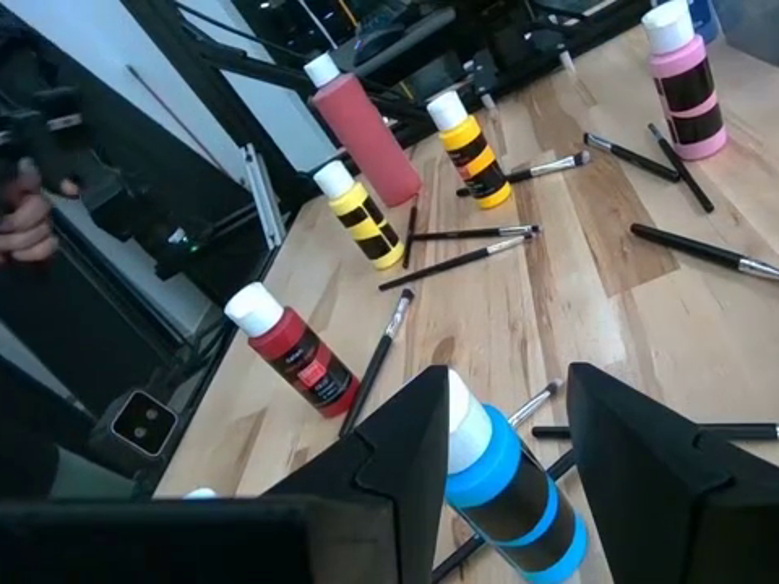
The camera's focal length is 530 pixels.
Q: Find the true width of the red bottle at (343, 103).
A: 4.8 cm
Q: camera to the red bottle at (343, 103) distance pls
A: 51.4 cm
